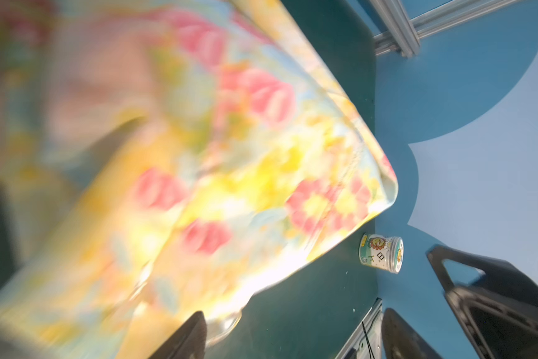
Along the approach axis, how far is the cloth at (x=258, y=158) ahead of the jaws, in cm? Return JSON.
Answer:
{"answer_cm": 7.5}
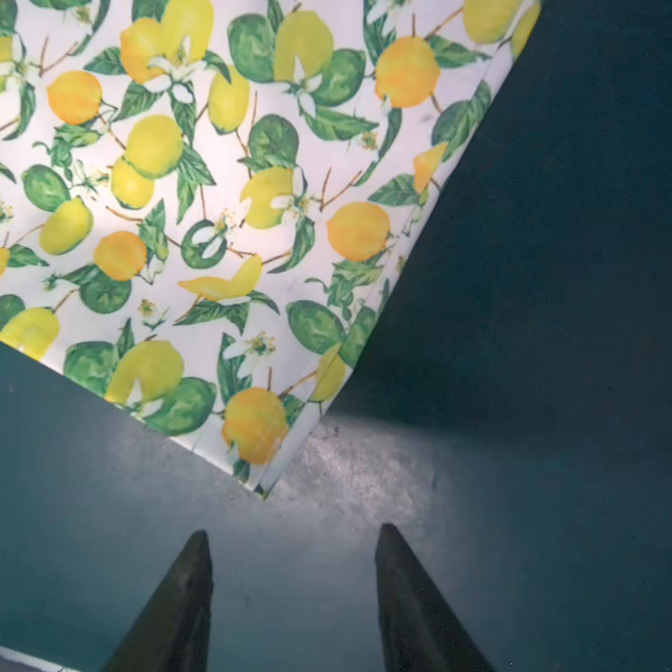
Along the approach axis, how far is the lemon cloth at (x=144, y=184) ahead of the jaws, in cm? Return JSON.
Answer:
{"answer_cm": 10.0}
